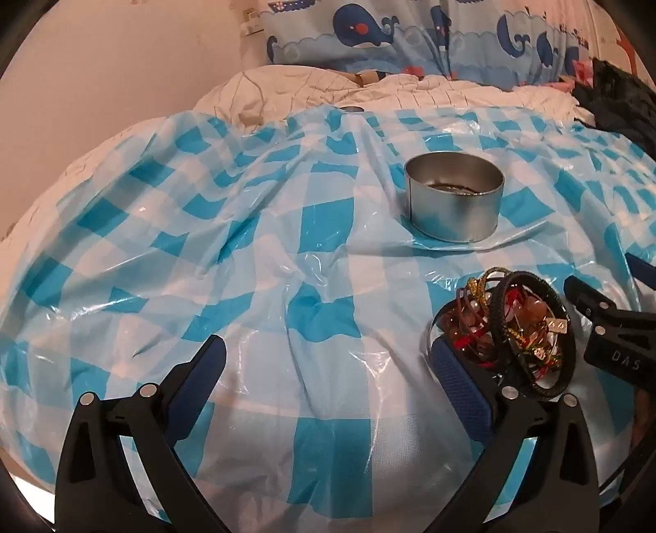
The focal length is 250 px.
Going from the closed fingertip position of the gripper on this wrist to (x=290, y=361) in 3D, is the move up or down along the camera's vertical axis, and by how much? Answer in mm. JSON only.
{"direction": "down", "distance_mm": 21}

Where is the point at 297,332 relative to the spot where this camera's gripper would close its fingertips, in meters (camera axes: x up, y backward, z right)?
(-0.006, -0.022, -0.017)

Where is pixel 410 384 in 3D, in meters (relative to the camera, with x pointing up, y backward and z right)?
(-0.061, -0.117, 0.044)

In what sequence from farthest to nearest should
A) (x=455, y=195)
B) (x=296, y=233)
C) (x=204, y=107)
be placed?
(x=204, y=107), (x=296, y=233), (x=455, y=195)

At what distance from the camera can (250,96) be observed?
654mm

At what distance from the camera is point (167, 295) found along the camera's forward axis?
0.209 metres

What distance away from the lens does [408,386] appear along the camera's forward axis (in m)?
0.116

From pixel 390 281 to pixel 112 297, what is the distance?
0.857 ft

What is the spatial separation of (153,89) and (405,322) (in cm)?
101.3

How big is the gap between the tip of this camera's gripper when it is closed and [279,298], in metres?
0.058

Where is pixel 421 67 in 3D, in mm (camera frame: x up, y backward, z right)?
(822, -745, 395)

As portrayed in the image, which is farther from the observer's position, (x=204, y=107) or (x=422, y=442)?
(x=204, y=107)

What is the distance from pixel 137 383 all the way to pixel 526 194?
0.393 meters

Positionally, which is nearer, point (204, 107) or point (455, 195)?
point (455, 195)

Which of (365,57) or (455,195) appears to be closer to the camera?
(455,195)

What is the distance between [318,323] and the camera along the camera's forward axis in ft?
0.539

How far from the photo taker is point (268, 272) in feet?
0.684

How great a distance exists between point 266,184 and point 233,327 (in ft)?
0.594

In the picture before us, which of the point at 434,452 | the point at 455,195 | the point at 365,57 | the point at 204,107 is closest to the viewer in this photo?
the point at 434,452

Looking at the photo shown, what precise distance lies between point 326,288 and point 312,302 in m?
0.026

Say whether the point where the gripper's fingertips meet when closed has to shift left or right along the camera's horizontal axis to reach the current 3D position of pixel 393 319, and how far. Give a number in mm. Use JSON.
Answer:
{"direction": "right", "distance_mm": 43}

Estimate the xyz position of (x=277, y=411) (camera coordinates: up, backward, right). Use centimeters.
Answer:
(-8.0, -12.2, -2.7)

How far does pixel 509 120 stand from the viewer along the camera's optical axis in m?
0.390

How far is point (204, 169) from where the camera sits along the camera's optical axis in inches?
14.27

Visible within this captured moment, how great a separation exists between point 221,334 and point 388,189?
0.226 m

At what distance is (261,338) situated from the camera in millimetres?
154

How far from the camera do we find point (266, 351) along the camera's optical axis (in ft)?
0.485
